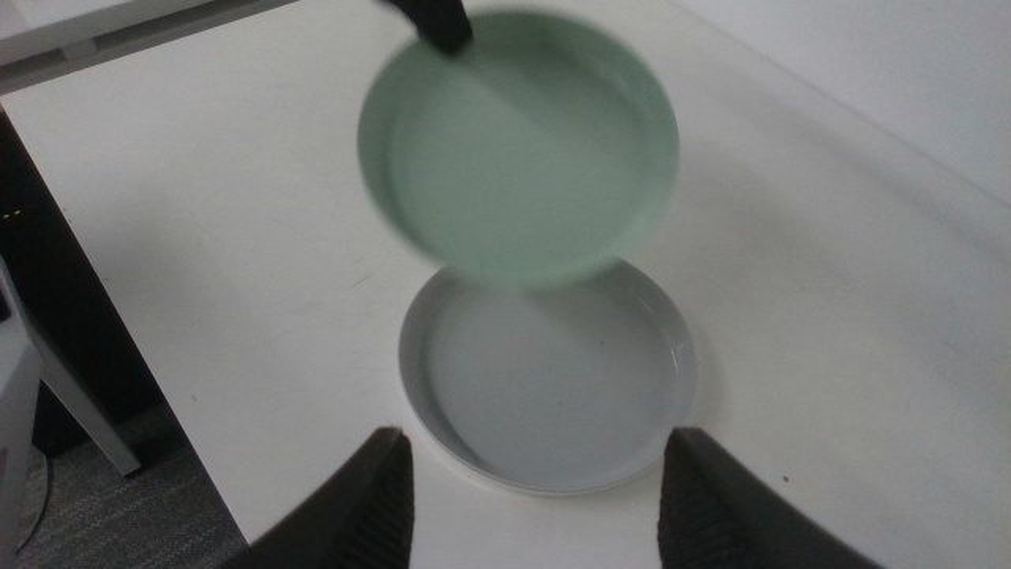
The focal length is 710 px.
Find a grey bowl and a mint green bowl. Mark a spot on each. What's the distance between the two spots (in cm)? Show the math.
Grey bowl: at (545, 388), depth ≈ 44.7 cm
Mint green bowl: at (522, 150), depth ≈ 43.5 cm
Offset in the image plane ≈ 14.7 cm
Depth offset = 44.7 - 43.5 = 1.2 cm
Straight-line distance = √(offset in the image plane² + depth offset²) = √(14.7² + 1.2²) = 14.7 cm
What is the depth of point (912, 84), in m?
0.62
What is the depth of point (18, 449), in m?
0.41
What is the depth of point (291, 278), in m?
0.51
